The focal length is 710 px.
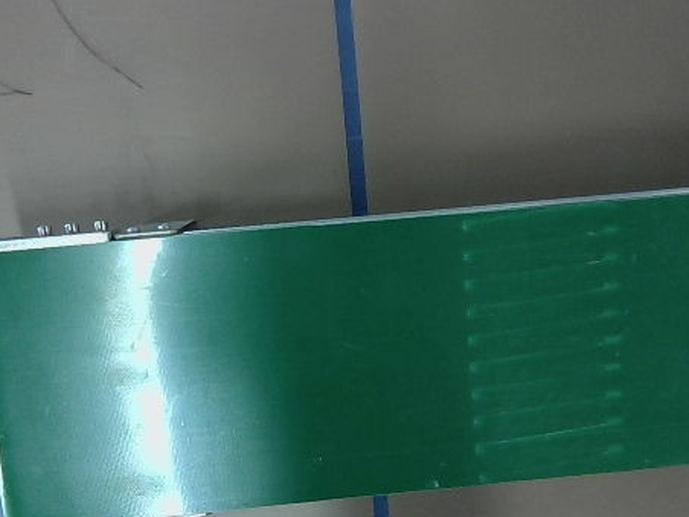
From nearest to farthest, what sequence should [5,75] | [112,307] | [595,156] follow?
[112,307], [5,75], [595,156]

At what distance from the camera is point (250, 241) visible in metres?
0.36

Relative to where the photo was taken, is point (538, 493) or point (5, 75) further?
point (538, 493)

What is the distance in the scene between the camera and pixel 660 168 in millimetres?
441

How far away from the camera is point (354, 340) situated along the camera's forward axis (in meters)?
0.37

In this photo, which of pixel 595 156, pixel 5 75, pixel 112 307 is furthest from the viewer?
pixel 595 156

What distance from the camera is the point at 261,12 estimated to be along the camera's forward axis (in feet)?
1.36

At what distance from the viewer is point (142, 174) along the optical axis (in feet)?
1.37

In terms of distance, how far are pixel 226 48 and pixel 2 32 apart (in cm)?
12.8

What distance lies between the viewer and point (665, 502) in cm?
46.5

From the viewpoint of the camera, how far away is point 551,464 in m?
0.38

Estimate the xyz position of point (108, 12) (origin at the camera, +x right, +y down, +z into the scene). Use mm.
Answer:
(-136, -141, 408)

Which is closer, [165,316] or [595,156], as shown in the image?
[165,316]

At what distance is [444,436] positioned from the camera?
376 mm

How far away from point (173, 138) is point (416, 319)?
180 mm

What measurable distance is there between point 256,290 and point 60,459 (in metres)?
0.14

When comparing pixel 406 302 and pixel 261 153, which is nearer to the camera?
pixel 406 302

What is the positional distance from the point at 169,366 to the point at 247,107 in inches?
6.28

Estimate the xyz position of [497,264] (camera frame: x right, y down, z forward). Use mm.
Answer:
(80, 3, 370)

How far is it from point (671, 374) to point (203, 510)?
26.2 centimetres

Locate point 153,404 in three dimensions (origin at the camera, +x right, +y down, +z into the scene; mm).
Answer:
(-100, 77, 364)

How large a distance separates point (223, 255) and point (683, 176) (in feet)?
0.94

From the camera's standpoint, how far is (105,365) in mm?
360
